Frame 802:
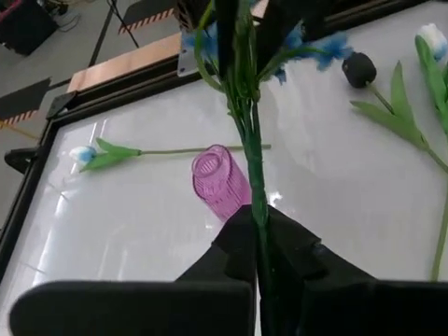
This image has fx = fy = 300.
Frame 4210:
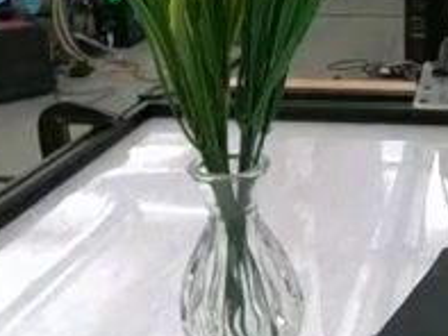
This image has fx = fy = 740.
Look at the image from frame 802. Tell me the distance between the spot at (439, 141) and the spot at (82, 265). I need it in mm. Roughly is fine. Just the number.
445
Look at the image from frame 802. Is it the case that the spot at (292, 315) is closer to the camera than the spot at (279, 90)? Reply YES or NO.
YES
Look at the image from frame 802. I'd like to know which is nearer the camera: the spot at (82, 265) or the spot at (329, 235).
spot at (329, 235)
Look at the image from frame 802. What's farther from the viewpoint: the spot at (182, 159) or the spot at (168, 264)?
spot at (182, 159)
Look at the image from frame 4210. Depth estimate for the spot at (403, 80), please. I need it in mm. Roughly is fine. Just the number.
862
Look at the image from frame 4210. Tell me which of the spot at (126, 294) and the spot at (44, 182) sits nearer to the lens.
spot at (126, 294)
